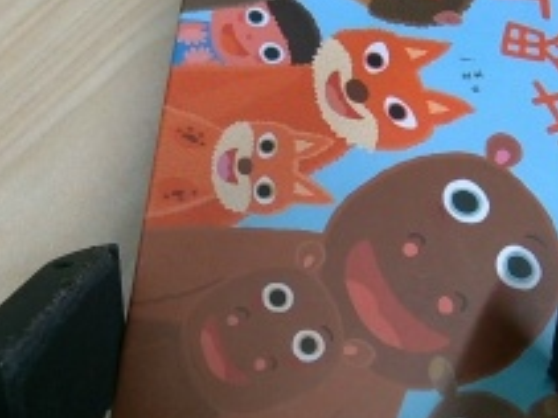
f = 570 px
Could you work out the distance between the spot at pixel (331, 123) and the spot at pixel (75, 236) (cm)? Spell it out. seven centimetres
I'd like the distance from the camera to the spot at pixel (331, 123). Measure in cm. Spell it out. ten centimetres
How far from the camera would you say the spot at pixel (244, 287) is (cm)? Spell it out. nine centimetres
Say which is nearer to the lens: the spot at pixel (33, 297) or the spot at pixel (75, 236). the spot at pixel (33, 297)
